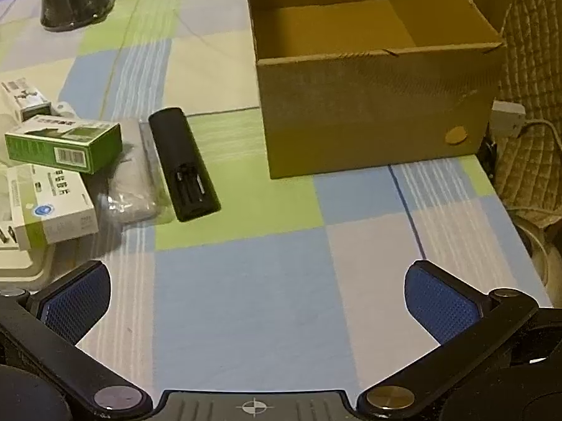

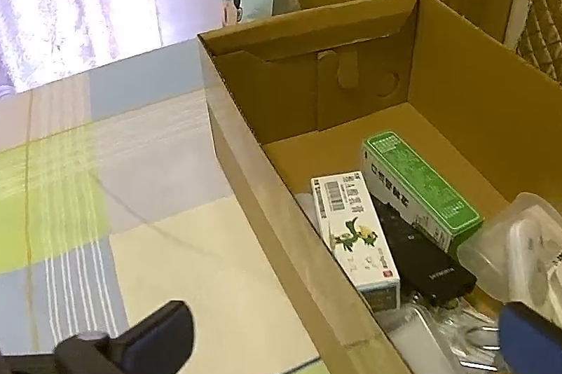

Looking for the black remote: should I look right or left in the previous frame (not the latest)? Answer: Left
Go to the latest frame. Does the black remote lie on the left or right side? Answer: Right
